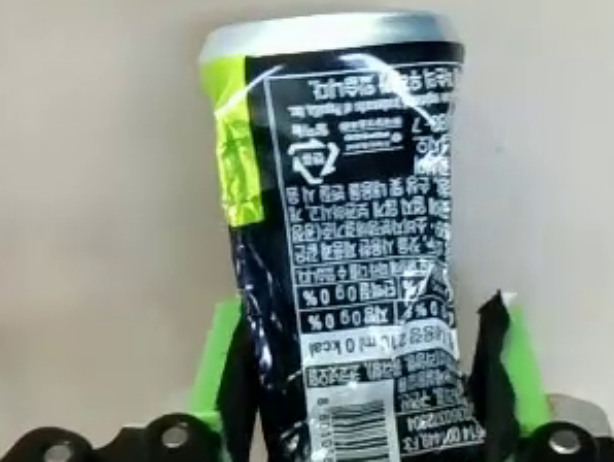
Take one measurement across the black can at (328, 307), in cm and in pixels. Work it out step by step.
Real size ≈ 3.7 cm
Opposite edges: (243, 314), (453, 299)
Size in pixels = √((453 − 243)² + (314 − 299)²) = 211 px
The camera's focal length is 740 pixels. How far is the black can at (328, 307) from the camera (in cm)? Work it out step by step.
Distance from the camera = focal length × real size / size in pixels = 740 × 3.7 / 211 = 13.0 cm
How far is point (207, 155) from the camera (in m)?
0.16
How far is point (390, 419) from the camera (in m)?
0.13
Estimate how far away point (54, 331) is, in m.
0.16
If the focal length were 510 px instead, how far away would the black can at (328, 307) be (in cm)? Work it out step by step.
Distance from the camera = focal length × real size / size in pixels = 510 × 3.7 / 211 = 8.9 cm
